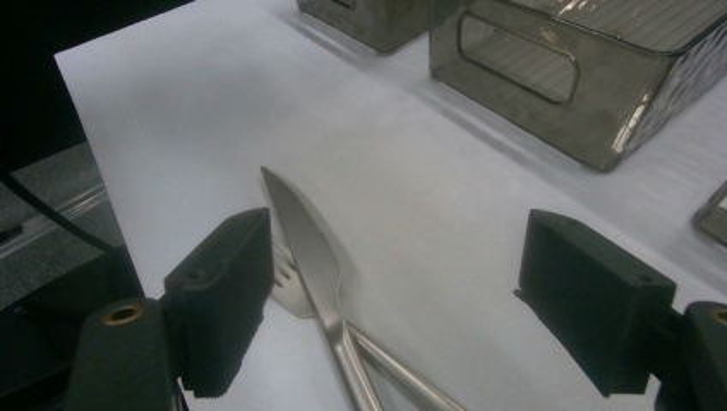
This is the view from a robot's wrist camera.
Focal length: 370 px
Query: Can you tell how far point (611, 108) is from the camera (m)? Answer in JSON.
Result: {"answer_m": 0.185}
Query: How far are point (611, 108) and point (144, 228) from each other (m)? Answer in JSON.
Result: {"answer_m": 0.276}
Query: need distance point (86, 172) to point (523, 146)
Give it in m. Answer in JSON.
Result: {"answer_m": 1.410}
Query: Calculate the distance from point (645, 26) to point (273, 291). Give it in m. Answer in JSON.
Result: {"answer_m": 0.343}
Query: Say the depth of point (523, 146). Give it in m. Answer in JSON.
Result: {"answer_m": 0.237}
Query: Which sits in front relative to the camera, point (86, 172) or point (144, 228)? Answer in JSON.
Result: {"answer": "point (144, 228)"}
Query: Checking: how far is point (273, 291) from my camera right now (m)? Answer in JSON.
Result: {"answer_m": 0.197}
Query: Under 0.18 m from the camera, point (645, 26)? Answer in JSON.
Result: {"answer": false}
